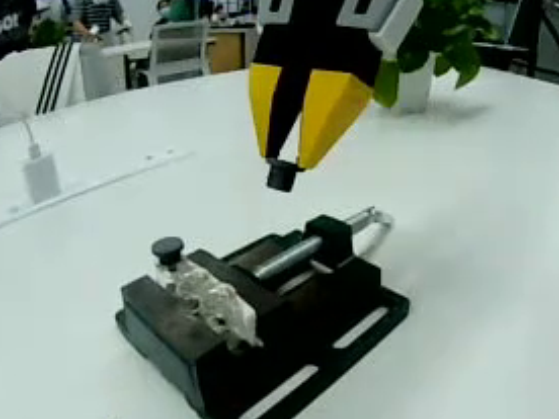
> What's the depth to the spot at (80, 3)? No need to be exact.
345 centimetres
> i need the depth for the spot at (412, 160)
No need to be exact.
53 centimetres
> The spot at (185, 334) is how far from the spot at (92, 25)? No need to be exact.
419 centimetres
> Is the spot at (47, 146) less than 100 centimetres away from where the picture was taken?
yep
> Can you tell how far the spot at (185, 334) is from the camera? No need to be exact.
20 centimetres
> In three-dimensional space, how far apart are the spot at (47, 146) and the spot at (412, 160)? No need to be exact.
60 centimetres
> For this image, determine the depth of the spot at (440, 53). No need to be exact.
71 centimetres
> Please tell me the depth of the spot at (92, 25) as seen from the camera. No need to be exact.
353 centimetres
